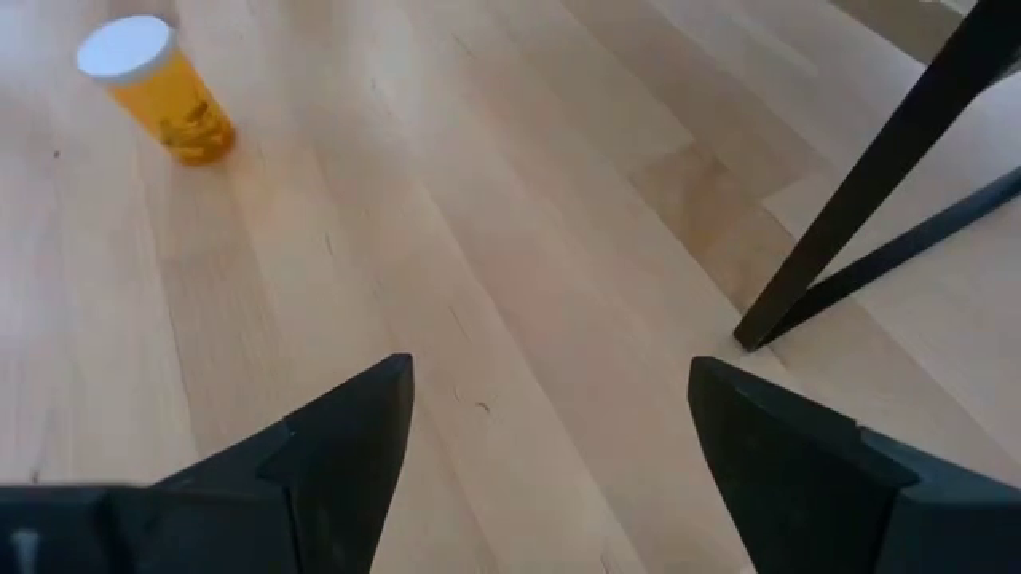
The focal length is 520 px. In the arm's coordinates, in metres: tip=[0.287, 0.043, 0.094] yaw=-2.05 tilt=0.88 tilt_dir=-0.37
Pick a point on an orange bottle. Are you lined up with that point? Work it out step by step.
Orange bottle: pixel (133, 61)
Spot straight below the gripper: (570, 469)
Error right in the image ≈ -0.192 m
Error up in the image ≈ 0.172 m
Image right, in the arm's axes = (cos(yaw), sin(yaw)) = (cos(-2.05), sin(-2.05)) = (-0.461, -0.887)
Image up, in the arm's axes = (-sin(yaw), cos(yaw)) = (0.887, -0.461)
Move = error right · image right + error up · image up = -0.192 · (-0.461, -0.887) + 0.172 · (0.887, -0.461) = (0.241, 0.091) m
Target = tip + move = (0.287, 0.043) + (0.241, 0.091) = (0.528, 0.134) m
Distance to move = √(0.241² + 0.091²) = 0.258 m
Lined up (within 0.02 m)? 0.258 ≥ 0.02, so no
